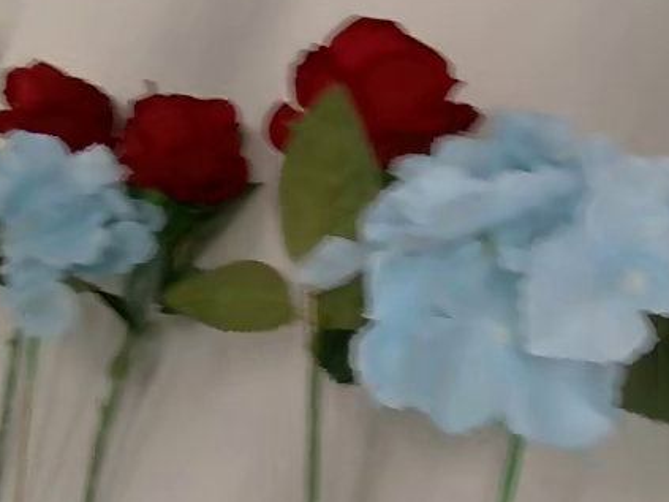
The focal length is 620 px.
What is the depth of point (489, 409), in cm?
19.4
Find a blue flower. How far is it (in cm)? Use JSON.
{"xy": [46, 214], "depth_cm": 32.1}
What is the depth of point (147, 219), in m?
0.362
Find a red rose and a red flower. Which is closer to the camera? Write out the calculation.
Red rose: pixel (402, 94), depth ≈ 26.3 cm
Red flower: pixel (173, 146), depth ≈ 34.6 cm
Compare the depths: 26.3 < 34.6
Answer: red rose
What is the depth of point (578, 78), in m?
0.288
